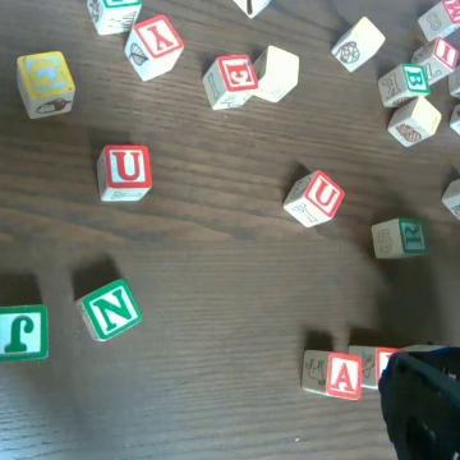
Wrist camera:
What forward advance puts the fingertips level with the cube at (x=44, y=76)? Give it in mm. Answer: 215 mm
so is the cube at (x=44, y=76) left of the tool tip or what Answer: Yes
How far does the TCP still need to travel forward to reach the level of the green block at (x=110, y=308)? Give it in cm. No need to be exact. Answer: 14 cm
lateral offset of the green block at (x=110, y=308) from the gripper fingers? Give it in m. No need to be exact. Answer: 0.04 m to the left
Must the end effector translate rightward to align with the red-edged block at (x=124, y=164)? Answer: No
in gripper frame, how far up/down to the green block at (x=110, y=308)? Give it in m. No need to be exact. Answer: 0.08 m down
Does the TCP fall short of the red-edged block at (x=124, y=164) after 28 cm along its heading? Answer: No
